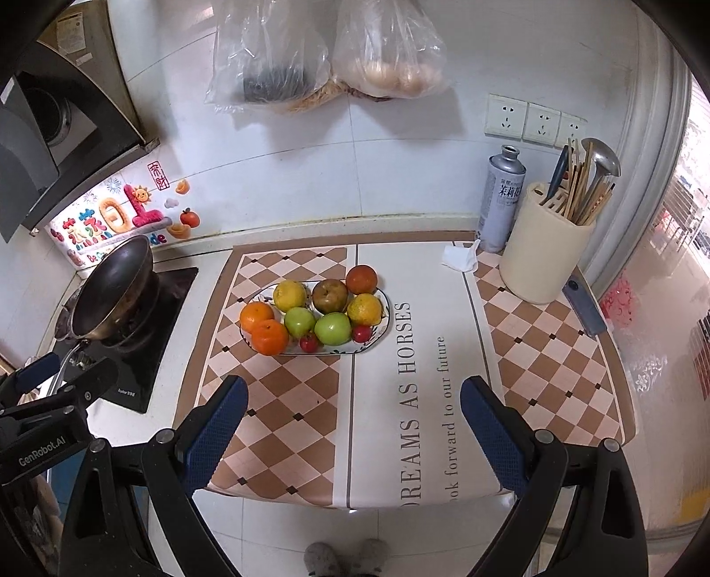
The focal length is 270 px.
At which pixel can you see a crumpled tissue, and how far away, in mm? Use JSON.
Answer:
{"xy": [462, 258], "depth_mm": 557}

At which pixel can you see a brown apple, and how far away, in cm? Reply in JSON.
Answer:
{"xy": [329, 295], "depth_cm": 46.6}

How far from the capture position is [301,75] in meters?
0.300

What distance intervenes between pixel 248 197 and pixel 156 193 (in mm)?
270

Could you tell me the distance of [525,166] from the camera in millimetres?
462

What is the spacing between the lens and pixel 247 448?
37.4 cm

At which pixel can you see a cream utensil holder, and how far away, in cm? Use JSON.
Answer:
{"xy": [546, 249], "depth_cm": 38.1}

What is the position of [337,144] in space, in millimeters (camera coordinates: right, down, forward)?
(-31, -309, 478)

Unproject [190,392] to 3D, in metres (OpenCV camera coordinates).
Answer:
(-0.314, 0.175, 0.441)

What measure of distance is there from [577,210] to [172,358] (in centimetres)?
84.3

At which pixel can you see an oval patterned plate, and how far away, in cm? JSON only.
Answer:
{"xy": [385, 327], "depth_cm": 45.8}

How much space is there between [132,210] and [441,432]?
3.002 ft

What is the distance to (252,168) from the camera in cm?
51.6

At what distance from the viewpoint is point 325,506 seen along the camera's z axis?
1.046 feet

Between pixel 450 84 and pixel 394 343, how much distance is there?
0.443m

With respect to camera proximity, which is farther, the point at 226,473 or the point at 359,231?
the point at 359,231

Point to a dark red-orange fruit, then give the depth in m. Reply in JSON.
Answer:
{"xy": [362, 280], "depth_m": 0.470}

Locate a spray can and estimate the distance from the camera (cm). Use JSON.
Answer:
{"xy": [502, 200], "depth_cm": 46.4}

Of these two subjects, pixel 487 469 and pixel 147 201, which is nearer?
pixel 487 469

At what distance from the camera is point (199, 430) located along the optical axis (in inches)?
2.92

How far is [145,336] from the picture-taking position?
0.520 metres

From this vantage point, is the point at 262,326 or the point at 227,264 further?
the point at 227,264

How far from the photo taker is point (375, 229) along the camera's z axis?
2.097 ft
